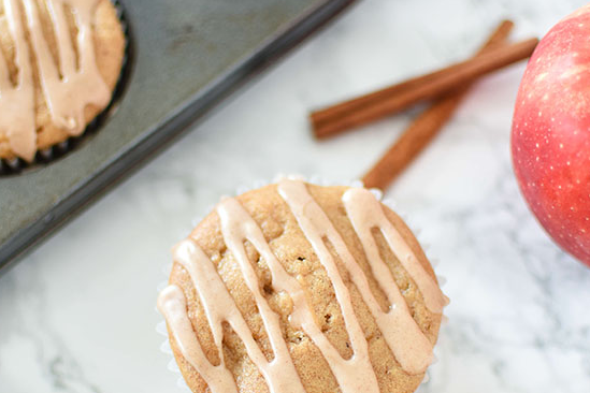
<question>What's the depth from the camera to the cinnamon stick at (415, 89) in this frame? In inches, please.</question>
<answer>12.5 inches.</answer>
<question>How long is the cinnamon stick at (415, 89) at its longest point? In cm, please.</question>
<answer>6.6 centimetres.</answer>
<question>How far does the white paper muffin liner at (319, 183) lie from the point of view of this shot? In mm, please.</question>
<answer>308 millimetres.</answer>
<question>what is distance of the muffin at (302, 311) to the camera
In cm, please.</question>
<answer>27.3 centimetres.</answer>
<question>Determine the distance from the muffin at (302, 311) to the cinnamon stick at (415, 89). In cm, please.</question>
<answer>8.1 centimetres.</answer>
